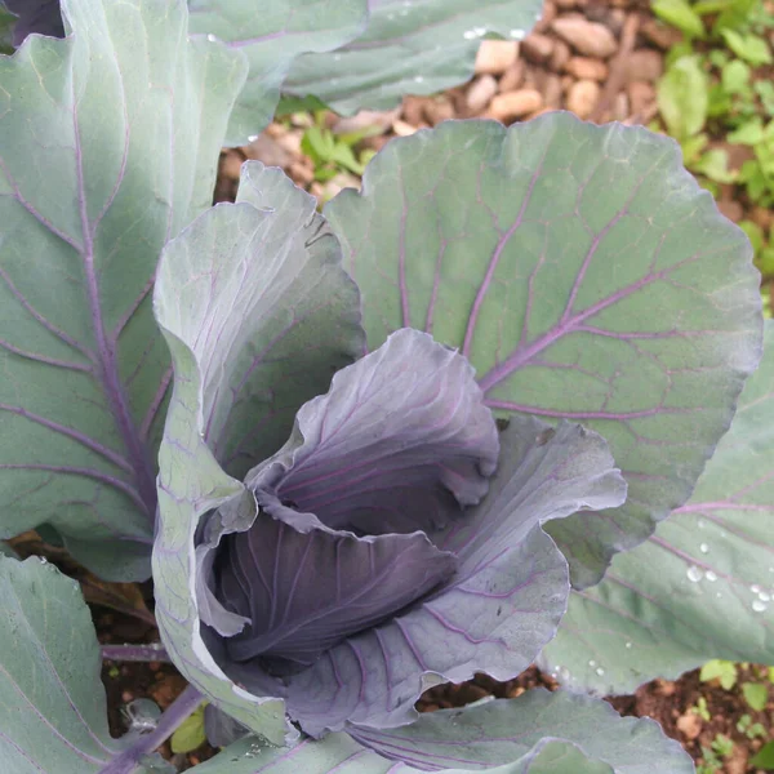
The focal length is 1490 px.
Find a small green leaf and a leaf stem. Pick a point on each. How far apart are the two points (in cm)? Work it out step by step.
Small green leaf: pixel (684, 97), depth ≈ 84.9 cm
Leaf stem: pixel (136, 653), depth ≈ 55.2 cm
Gap in the image plane ≈ 37.3 cm
Depth gap = 84.9 - 55.2 = 29.7 cm
Total distance = sqrt(gap in the image plane^2 + depth gap^2) = sqrt(37.3^2 + 29.7^2) = 47.7 cm
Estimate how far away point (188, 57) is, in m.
0.48
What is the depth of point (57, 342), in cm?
48.7
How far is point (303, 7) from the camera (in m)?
0.56
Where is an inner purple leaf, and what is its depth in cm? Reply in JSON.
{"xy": [316, 585], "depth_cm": 48.0}
